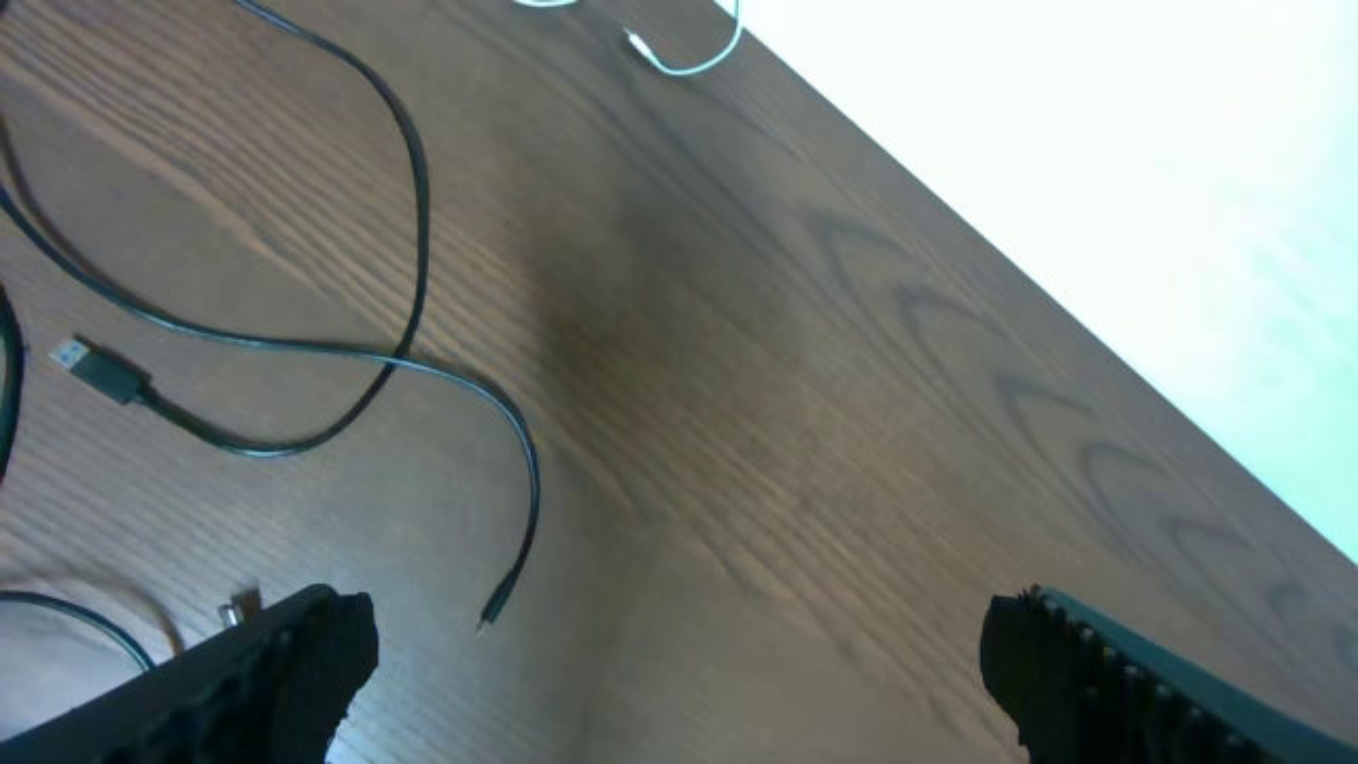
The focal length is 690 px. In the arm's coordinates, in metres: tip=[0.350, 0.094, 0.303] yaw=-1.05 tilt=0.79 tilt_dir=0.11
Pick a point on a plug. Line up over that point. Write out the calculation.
Plug: at (96, 370)
Spot straight below the gripper: (467, 575)
Error right in the picture ≈ -0.183 m
Error up in the picture ≈ 0.096 m
Picture right, in the arm's axes = (cos(yaw), sin(yaw)) = (cos(-1.05), sin(-1.05)) = (0.498, -0.867)
Picture up, in the arm's axes = (-sin(yaw), cos(yaw)) = (0.867, 0.498)
Move = error right × picture right + error up × picture up = -0.183 × (0.498, -0.867) + 0.096 × (0.867, 0.498) = (-0.008, 0.206) m
Target = tip + move = (0.350, 0.094) + (-0.008, 0.206) = (0.342, 0.300) m
Distance to move = √((-0.008)² + 0.206²) = 0.206 m
Lined up before moving (within 0.02 m)? 0.206 ≥ 0.02, so no
